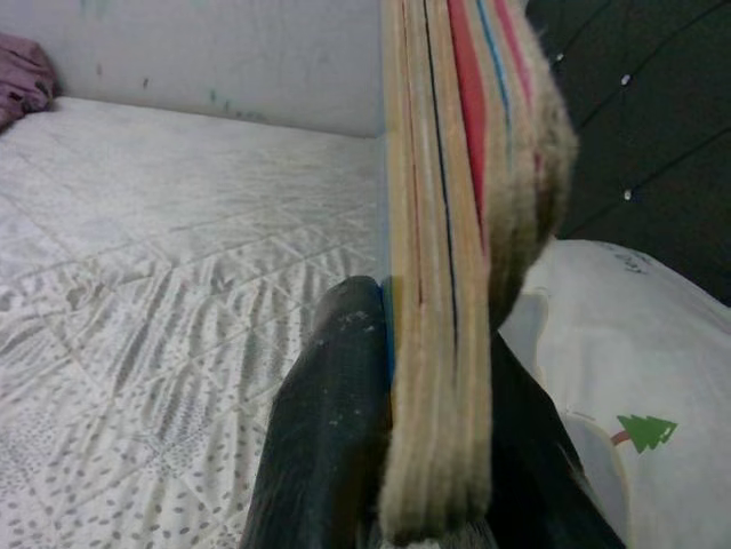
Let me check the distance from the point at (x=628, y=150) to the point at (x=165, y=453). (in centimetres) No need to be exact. 89 centimetres or so.
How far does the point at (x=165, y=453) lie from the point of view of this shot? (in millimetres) 474 millimetres.
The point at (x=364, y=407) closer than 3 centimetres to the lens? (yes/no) No.
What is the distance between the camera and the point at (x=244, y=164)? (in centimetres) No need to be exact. Around 110 centimetres.
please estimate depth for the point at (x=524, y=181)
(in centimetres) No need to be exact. Its depth is about 7 centimetres.
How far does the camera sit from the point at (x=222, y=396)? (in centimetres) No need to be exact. I'd say 54 centimetres.
